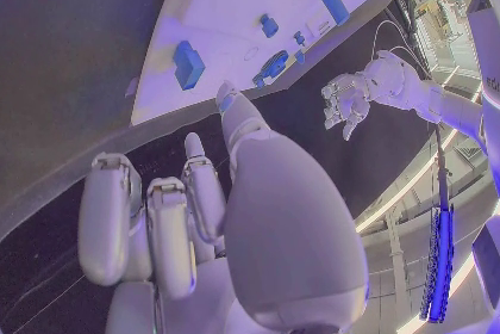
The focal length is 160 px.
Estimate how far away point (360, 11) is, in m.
0.292
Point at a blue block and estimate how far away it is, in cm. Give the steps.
Position in the image: (188, 62)
Edges: (177, 46), (195, 82)
Apparent size = √((195 - 177)² + (82 - 46)²) = 40 px
True size ≈ 2.8 cm
Depth = focal length × true size / apparent size = 160 × 2.8 / 40 = 11.2 cm
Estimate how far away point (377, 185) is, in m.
1.050
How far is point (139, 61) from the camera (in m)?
0.097
